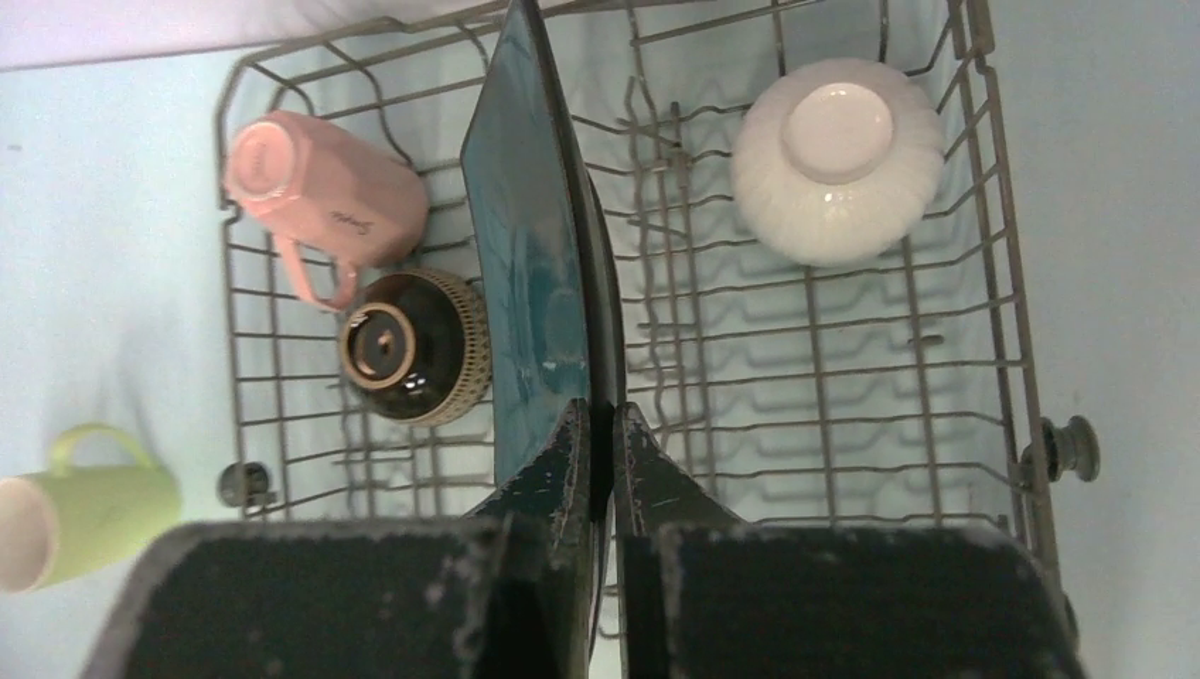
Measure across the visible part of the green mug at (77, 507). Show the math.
Actual size ≈ 9.6 cm
Endpoints: (52, 446), (101, 567)
Apparent size = √((101 - 52)² + (567 - 446)²) = 131 px
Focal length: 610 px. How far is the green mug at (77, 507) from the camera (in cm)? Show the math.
Distance from the camera = focal length · actual size / apparent size = 610 · 9.6 / 131 = 44.7 cm
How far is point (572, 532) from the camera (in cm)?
7.5
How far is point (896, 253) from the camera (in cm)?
36.6
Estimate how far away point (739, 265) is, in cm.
39.2
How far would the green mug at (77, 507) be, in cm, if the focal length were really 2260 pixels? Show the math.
Distance from the camera = focal length · actual size / apparent size = 2260 · 9.6 / 131 = 165.6 cm
